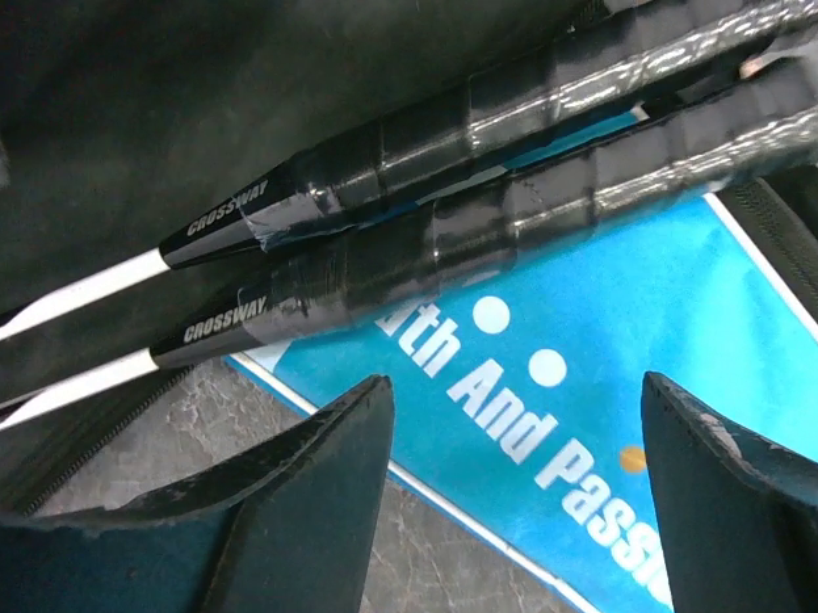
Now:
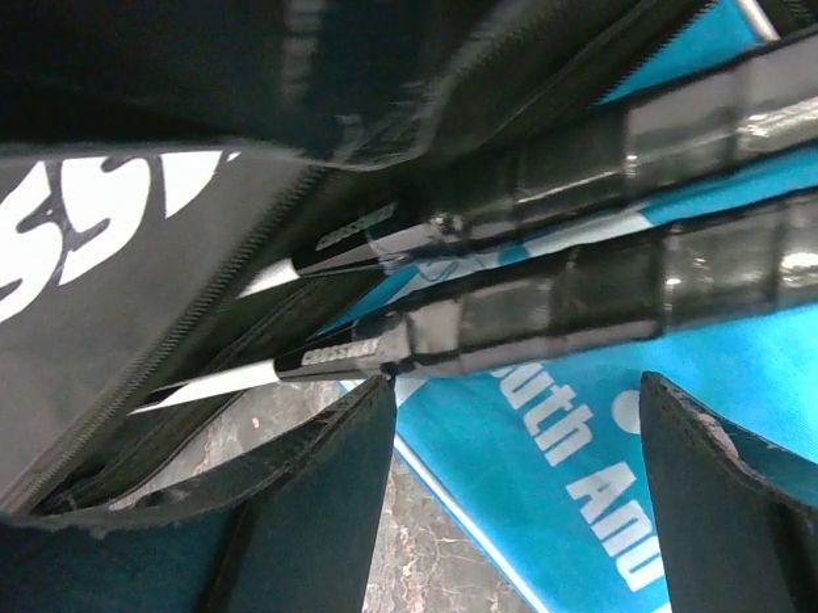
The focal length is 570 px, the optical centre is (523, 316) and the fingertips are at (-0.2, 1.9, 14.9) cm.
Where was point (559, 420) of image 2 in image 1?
[430, 337]
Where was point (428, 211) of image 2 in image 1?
[299, 183]
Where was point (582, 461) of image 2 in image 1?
[455, 367]
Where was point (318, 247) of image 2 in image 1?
[189, 232]
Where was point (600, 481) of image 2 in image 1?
[474, 380]
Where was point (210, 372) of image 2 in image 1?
[67, 377]
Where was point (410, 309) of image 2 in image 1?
[296, 267]
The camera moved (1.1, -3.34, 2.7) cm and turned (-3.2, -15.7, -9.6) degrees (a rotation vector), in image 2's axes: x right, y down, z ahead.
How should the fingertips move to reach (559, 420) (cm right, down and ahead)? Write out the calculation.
Same point in image 1: (430, 337)
Lens distortion: small
Without the rotation = (430, 337) rotated by (3.2, 15.7, 9.6) degrees = (587, 302)
Disparity in y = 302 − 420 = -118 px
Pixels from centre = 302 − 316 = -14 px
Depth = (focal length × move down − pixels from centre × move ahead) ÷ disparity = (570 × (-3.34) − (-14) × 2.7) ÷ (-118) = (-1903.8 − (-37.8)) ÷ (-118) = -1866 ÷ (-118) = 15.8 cm
Right of the camera = (x − centre x) × depth ÷ focal length = (559 − 523) × 15.8 ÷ 570 = 1.0 cm
Down from the camera = (y − centre y) × depth ÷ focal length = (420 − 316) × 15.8 ÷ 570 = 2.9 cm
Offset = (right, down, depth) − fingertips = (1.0, 2.9, 15.8) − (-0.2, 1.9, 14.9) = (1.2, 1.0, 0.9) cm
Is that point where the fingertips would close? maybe
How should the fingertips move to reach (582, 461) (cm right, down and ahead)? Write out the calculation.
Same point in image 1: (455, 367)
Lens distortion: small
Without the rotation = (455, 367) rotated by (3.2, 15.7, 9.6) degrees = (607, 336)
Disparity in y = 336 − 461 = -125 px
Pixels from centre = 336 − 316 = 20 px
Depth = (focal length × move down − pixels from centre × move ahead) ÷ disparity = (570 × (-3.34) − 20 × 2.7) ÷ (-125) = (-1903.8 − 54) ÷ (-125) = -1957.8 ÷ (-125) = 15.7 cm
Right of the camera = (x − centre x) × depth ÷ focal length = (582 − 523) × 15.7 ÷ 570 = 1.6 cm
Down from the camera = (y − centre y) × depth ÷ focal length = (461 − 316) × 15.7 ÷ 570 = 4.0 cm
Offset = (right, down, depth) − fingertips = (1.6, 4.0, 15.7) − (-0.2, 1.9, 14.9) = (1.8, 2.1, 0.8) cm
Is that point where the fingertips would close? no
